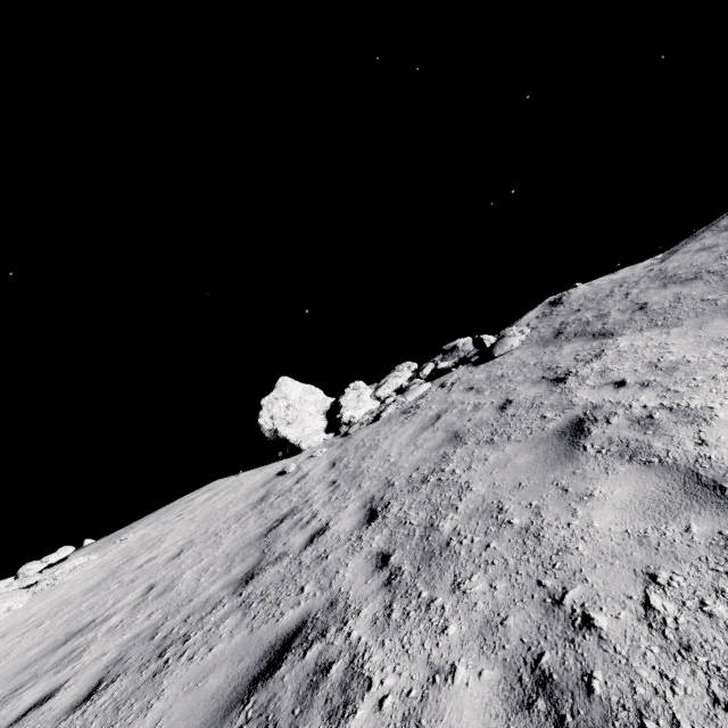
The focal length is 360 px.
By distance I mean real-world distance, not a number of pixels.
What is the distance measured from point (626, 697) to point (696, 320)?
21.6ft

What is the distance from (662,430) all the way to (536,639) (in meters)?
2.64

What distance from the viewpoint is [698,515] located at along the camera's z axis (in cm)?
261

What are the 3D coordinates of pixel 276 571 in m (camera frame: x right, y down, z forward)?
(-1.27, 3.04, 5.33)

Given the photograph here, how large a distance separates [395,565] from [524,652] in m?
1.83

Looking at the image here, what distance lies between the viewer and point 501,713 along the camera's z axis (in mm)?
2061

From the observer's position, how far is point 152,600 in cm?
672

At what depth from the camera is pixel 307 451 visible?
13.0 meters

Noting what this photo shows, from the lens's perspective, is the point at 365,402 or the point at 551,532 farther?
the point at 365,402

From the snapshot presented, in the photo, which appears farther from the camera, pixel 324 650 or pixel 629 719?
pixel 324 650

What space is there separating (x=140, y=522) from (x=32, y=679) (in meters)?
9.24

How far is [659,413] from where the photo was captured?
407 centimetres

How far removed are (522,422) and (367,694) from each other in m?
4.28

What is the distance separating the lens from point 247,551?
685 cm

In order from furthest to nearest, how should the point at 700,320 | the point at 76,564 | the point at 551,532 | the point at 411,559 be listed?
1. the point at 76,564
2. the point at 700,320
3. the point at 411,559
4. the point at 551,532

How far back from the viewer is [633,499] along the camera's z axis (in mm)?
3045

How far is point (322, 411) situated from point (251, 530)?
7.18 m

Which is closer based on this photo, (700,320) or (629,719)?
(629,719)

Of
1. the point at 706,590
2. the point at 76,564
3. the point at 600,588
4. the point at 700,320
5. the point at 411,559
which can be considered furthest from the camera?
the point at 76,564

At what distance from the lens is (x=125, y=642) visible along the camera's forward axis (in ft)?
18.3

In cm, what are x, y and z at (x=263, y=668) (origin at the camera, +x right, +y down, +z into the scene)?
(-94, 285, 341)

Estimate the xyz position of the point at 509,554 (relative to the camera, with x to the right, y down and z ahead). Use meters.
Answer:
(1.28, 1.68, 3.22)

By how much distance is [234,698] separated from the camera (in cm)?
320
